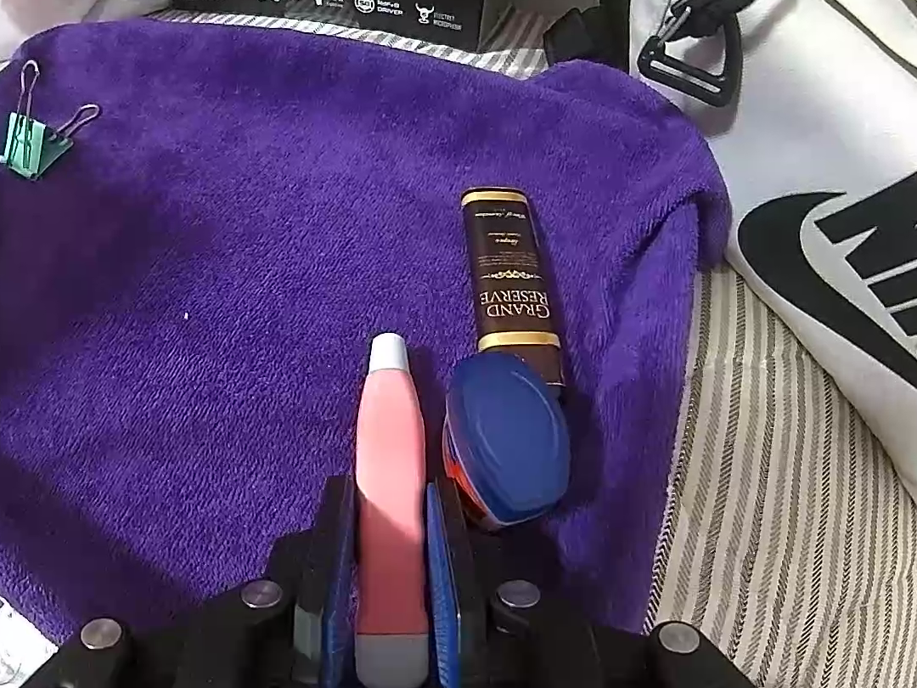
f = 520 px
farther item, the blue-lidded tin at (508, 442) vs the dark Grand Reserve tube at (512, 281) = The dark Grand Reserve tube.
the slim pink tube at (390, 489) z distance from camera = 12 cm.
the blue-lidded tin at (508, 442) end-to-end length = 4 cm.
